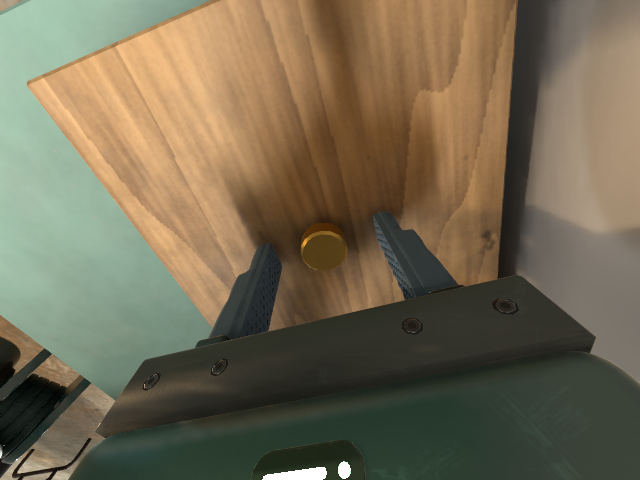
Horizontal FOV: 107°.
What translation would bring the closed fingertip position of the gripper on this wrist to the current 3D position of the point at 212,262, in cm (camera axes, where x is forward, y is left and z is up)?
(1.4, 7.9, -1.5)

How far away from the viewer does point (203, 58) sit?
111 mm

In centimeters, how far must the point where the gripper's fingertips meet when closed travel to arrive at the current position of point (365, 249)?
3.1

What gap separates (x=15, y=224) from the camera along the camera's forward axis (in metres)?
0.215

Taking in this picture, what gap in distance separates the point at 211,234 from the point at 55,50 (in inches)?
6.26

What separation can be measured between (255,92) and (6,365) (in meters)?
0.694

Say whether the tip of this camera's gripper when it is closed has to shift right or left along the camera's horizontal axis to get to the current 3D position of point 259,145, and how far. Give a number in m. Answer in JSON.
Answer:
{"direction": "left", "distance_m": 0.036}

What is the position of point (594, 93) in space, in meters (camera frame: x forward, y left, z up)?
(0.103, -0.120, 0.064)

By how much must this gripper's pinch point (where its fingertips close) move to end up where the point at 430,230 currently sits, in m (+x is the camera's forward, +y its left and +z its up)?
(0.004, -0.070, 0.007)

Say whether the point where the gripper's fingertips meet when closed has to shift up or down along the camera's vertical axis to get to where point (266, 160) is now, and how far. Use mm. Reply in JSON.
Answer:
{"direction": "up", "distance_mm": 46}

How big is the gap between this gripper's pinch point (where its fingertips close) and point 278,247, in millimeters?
33

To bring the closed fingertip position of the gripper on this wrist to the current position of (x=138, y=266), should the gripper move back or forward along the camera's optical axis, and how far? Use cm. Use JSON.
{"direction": "forward", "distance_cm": 8.7}

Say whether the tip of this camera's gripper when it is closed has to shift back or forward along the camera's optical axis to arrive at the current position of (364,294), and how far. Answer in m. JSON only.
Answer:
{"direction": "forward", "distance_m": 0.031}

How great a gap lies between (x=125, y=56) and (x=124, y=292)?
236mm

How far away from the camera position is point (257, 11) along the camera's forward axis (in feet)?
0.340

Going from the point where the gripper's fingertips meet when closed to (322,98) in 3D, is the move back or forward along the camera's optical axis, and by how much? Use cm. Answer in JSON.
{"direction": "back", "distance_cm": 3.3}

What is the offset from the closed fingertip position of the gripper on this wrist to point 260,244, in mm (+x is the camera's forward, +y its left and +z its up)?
(8, 44, -2)

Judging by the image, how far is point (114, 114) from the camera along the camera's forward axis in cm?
12.2

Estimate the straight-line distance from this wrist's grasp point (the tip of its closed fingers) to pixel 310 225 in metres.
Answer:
0.014

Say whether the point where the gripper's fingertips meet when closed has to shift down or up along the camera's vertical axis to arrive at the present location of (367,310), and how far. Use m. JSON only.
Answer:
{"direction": "down", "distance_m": 0.018}
